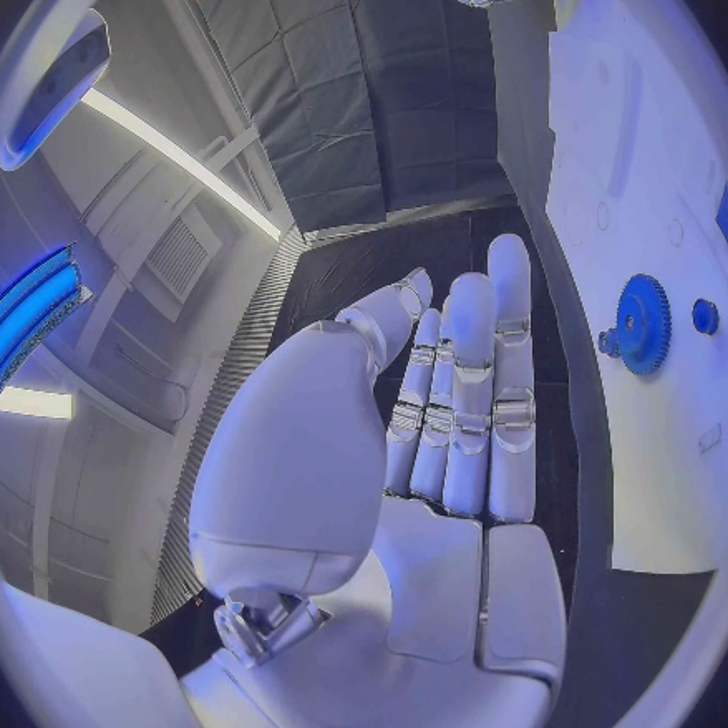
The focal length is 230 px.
### What's the depth to the point at 272,208?
Approximately 1.98 m.

### Checking: how far is the point at 543,461 from my camera right now?
Approximately 0.55 m.

### When you look at this photo, can you tell me which of the two, the point at 299,261 or the point at 266,194, is positioned farther away from the camera that took it?
The point at 266,194.

### Tell me the distance between the camera and the point at 289,302.
Approximately 1.26 m.

